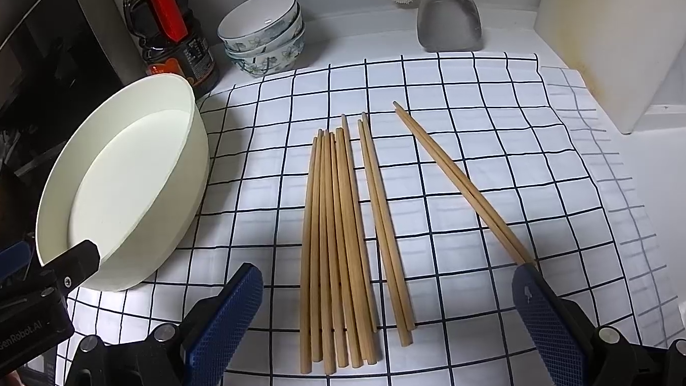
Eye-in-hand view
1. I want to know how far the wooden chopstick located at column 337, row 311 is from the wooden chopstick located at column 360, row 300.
2.0cm
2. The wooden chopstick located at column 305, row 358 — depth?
21.1cm
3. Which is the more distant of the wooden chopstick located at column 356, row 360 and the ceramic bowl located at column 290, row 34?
The ceramic bowl
